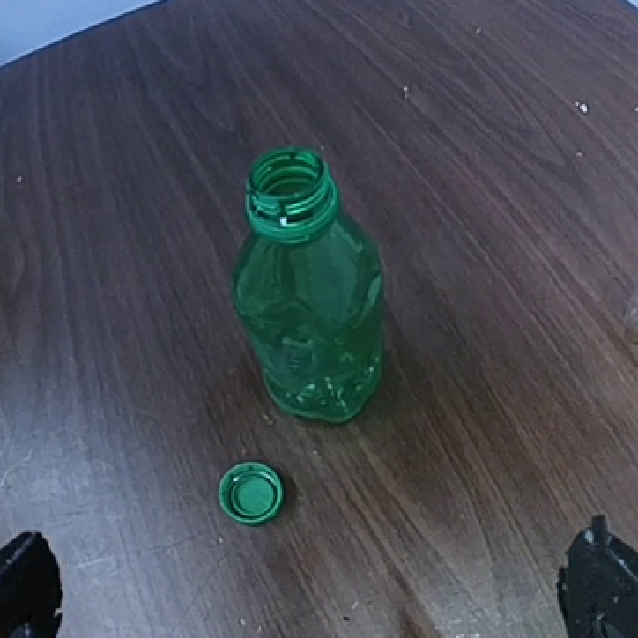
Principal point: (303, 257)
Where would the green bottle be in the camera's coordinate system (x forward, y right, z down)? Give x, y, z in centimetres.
[21.1, 0.2, 1.0]

